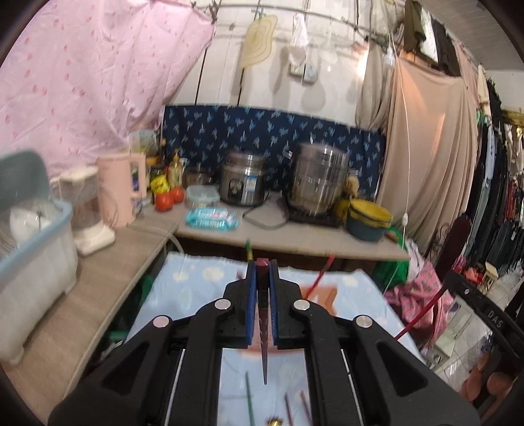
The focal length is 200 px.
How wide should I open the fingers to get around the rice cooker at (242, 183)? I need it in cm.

around 20.9 cm

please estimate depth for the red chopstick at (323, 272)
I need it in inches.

around 14.2 in

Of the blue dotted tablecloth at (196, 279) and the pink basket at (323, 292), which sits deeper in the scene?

the blue dotted tablecloth

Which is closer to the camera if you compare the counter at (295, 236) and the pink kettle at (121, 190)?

the pink kettle

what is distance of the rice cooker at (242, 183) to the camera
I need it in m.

around 0.947 m

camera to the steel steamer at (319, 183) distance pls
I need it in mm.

around 872 mm

